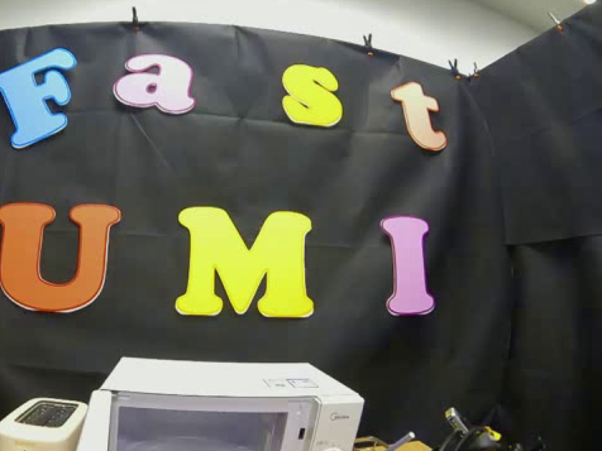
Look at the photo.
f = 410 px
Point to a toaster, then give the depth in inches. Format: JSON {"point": [38, 449], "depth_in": 15.4}
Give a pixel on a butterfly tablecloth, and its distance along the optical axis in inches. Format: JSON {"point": null, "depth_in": null}
